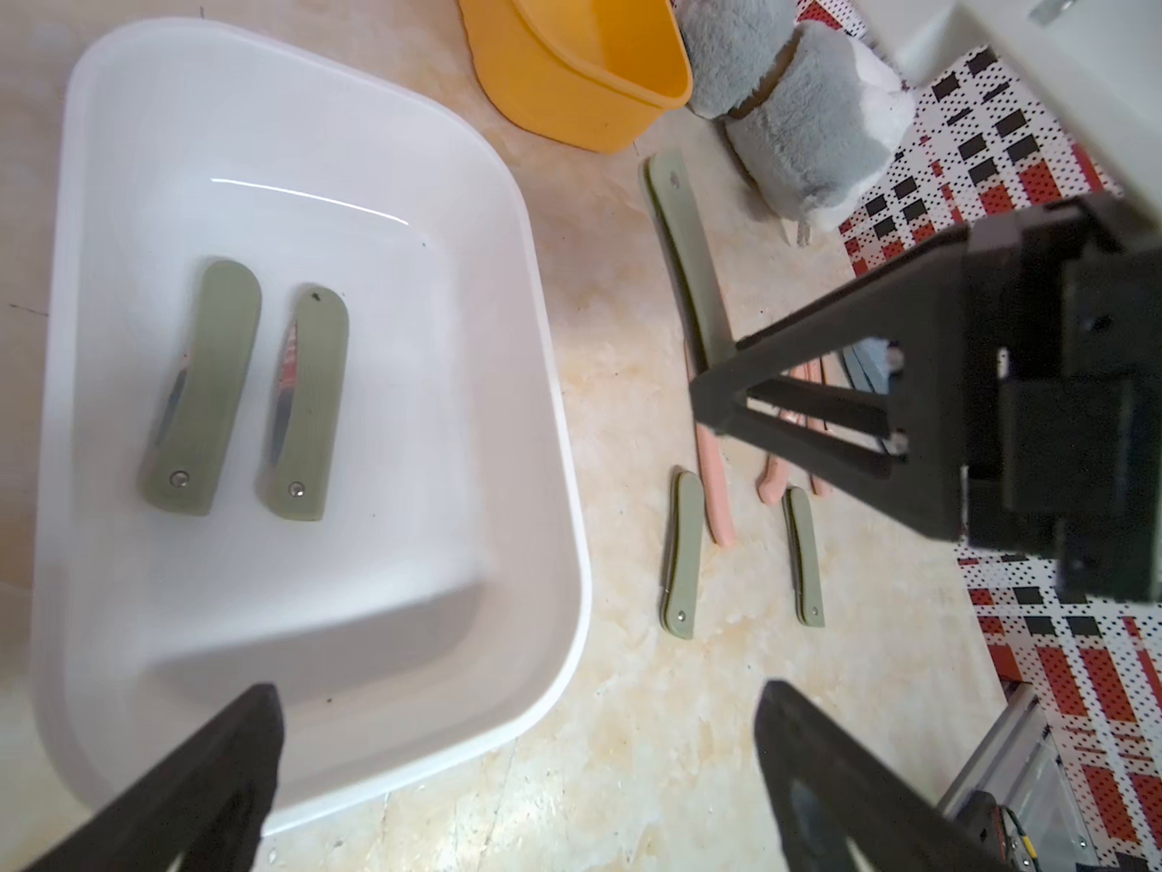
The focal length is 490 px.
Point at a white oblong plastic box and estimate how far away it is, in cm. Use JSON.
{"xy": [409, 612], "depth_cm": 21.8}
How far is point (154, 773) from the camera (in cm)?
7.0
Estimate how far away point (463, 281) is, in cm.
26.9
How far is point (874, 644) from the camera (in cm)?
40.9
